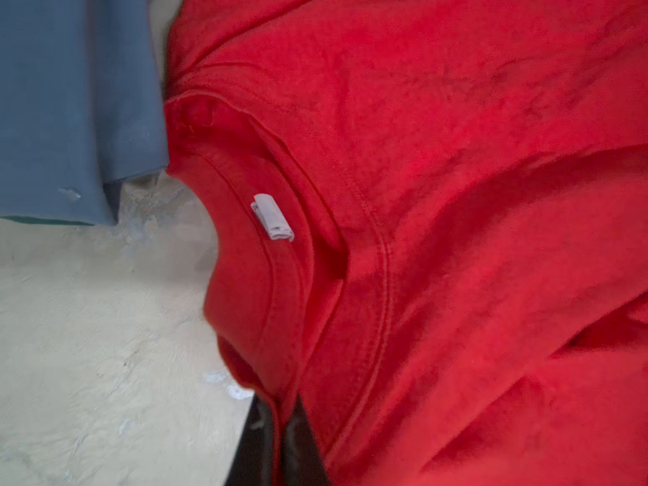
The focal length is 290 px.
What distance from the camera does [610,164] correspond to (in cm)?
19.1

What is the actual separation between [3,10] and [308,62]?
0.134m

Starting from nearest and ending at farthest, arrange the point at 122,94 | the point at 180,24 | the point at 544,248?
the point at 122,94
the point at 180,24
the point at 544,248

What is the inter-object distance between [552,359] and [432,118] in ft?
0.462

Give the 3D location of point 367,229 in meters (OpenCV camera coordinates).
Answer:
(0.022, -0.008, 0.166)

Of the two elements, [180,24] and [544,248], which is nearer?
[180,24]

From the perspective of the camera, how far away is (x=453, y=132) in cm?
17.9

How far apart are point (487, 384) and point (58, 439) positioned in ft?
0.829

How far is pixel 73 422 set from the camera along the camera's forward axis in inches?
6.41

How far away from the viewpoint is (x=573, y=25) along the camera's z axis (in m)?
0.194

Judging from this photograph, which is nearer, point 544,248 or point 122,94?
point 122,94

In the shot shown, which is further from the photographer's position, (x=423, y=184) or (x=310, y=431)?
(x=423, y=184)

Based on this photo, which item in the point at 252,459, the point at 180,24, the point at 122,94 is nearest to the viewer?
the point at 252,459

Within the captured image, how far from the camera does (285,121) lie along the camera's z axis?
15.8 centimetres

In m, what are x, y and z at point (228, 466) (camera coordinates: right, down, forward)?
(-0.059, 0.125, 0.174)

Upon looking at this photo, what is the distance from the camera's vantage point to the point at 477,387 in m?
0.174

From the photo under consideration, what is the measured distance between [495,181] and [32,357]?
29.6cm

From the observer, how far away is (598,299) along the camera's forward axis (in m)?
0.186

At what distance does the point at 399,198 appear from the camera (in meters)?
0.172

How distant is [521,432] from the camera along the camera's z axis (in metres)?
0.185

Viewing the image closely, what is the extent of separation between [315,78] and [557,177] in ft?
0.476

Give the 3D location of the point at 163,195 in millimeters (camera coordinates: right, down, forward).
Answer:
(-102, -28, 171)

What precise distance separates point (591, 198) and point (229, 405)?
0.232 metres
